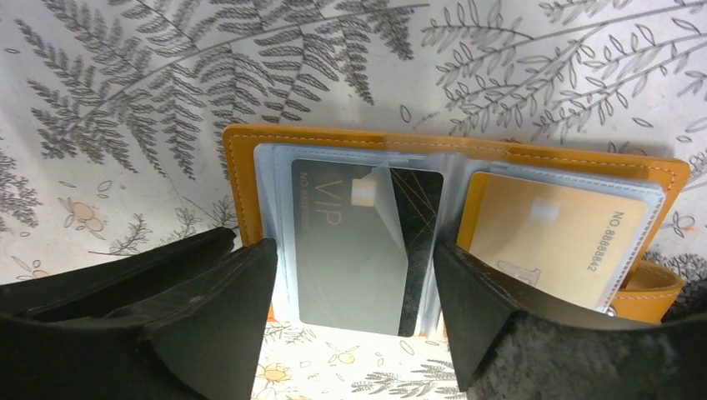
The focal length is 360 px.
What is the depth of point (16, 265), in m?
0.190
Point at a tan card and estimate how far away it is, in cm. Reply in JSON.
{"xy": [555, 231], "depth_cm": 12.7}
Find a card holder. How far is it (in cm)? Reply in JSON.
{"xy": [661, 171], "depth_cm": 11.8}
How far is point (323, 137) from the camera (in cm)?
12.8
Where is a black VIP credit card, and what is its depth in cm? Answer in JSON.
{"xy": [362, 245], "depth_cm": 14.4}
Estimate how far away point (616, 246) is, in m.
0.124
